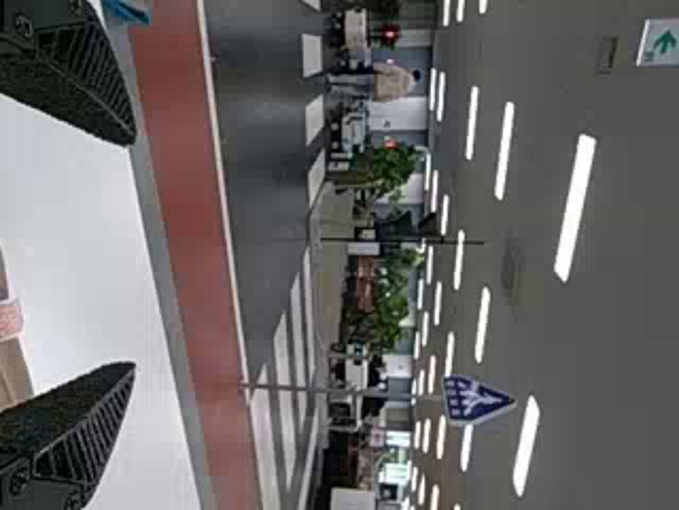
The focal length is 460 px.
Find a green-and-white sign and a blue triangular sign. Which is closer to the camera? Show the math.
Green-and-white sign: pixel (665, 47), depth ≈ 240.6 cm
Blue triangular sign: pixel (478, 402), depth ≈ 317.6 cm
Compare the depths: 240.6 < 317.6
Closer to the camera: green-and-white sign
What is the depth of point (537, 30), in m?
4.921
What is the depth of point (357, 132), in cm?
939.8
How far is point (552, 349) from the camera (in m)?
4.312
